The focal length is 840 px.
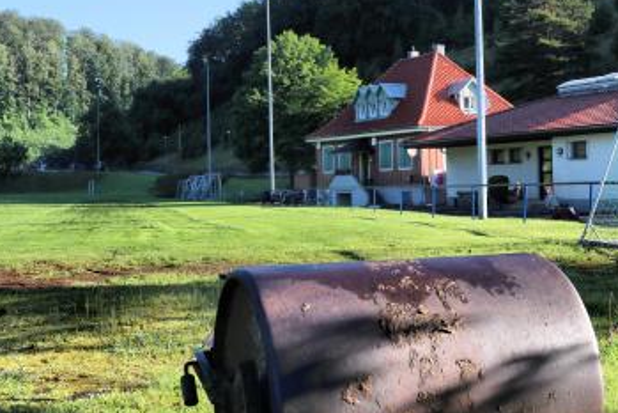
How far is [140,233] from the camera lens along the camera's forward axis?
2001 cm

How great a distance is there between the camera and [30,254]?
593 inches

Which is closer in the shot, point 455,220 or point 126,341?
point 126,341

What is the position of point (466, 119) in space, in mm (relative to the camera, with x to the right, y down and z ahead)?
(8345, -4603, 44792)

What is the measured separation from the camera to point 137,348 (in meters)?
7.26

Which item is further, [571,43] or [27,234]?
[571,43]

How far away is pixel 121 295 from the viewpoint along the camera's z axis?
33.8ft

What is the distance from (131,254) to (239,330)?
11849mm

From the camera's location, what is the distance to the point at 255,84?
58.2 metres

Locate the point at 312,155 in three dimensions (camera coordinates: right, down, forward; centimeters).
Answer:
(24, -351, 5749)

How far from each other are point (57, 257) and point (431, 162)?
3124cm

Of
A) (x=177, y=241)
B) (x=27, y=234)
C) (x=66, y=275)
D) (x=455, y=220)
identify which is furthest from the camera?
(x=455, y=220)

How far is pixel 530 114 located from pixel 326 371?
115ft

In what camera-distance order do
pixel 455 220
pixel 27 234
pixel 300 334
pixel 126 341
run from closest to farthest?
pixel 300 334 < pixel 126 341 < pixel 27 234 < pixel 455 220

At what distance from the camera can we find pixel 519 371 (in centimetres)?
309

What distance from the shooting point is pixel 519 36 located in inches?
2497

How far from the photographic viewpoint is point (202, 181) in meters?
61.7

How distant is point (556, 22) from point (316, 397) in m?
63.7

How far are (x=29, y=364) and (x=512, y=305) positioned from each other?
4779 millimetres

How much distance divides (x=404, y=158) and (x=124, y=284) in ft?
115

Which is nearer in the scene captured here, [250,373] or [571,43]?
[250,373]

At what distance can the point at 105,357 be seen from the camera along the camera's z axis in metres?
6.97

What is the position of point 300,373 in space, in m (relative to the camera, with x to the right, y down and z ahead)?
(-0.03, 0.55, 2.79)
